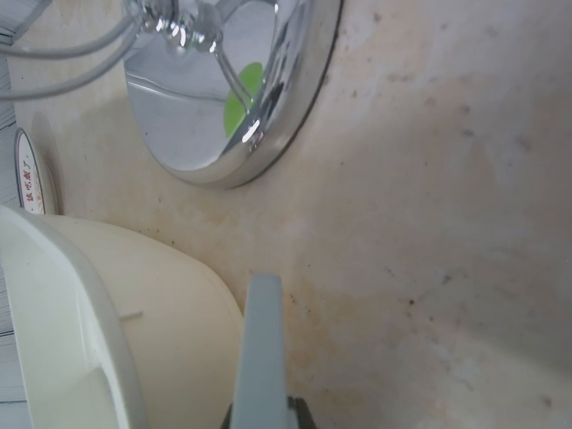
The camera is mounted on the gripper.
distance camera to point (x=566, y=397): 8.3 cm
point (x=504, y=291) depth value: 9.1 cm
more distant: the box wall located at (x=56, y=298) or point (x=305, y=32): the box wall located at (x=56, y=298)
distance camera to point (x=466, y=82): 9.4 cm
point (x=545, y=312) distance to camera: 8.5 cm
